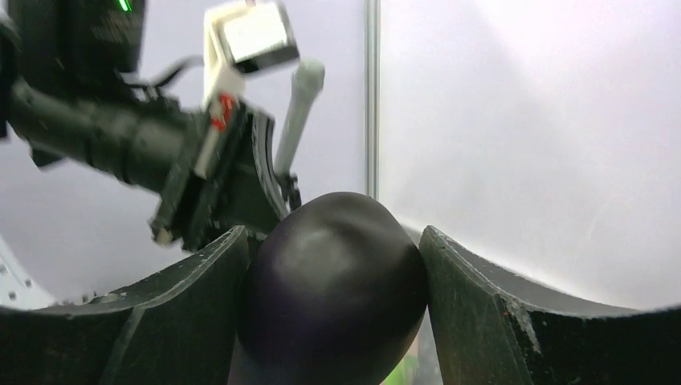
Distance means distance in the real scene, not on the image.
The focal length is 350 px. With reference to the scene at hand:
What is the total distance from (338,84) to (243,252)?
814mm

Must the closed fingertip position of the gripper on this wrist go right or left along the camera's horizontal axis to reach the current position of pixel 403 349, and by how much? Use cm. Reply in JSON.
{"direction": "right", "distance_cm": 2.6}

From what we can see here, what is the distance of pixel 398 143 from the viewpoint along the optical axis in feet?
3.101

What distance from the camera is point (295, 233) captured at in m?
0.129

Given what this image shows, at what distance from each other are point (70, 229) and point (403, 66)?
31.54 inches

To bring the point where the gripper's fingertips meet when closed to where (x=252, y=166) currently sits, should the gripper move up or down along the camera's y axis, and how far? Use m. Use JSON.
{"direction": "up", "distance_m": 0.034}

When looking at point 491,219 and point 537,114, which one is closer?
point 537,114

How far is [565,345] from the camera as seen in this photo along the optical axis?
5.4 centimetres

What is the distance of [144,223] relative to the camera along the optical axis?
2.314 ft

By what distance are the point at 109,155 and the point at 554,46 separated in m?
0.692

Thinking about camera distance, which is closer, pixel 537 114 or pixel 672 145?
pixel 672 145

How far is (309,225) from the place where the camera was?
5.11 inches

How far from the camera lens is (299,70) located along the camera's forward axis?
1.627 ft

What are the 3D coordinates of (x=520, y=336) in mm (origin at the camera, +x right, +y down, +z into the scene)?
(35, 28, 67)

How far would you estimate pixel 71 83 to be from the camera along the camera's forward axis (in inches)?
7.99

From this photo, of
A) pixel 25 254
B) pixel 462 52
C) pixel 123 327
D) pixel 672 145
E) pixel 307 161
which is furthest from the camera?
pixel 307 161

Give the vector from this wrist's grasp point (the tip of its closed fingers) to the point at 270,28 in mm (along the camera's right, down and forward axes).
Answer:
(-39, -113, 53)

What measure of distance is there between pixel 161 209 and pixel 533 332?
19.0 cm

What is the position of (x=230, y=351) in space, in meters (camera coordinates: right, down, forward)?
(-0.038, 0.055, 0.119)

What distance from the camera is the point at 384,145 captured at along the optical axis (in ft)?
3.254

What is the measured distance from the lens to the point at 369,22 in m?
0.896

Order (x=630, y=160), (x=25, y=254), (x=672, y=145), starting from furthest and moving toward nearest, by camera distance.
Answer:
(x=25, y=254), (x=630, y=160), (x=672, y=145)

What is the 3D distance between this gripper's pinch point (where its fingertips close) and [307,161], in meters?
0.760

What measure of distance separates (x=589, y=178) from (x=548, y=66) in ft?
0.694

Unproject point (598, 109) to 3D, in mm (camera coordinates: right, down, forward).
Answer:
(431, -140, 571)

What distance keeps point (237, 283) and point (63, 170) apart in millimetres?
652
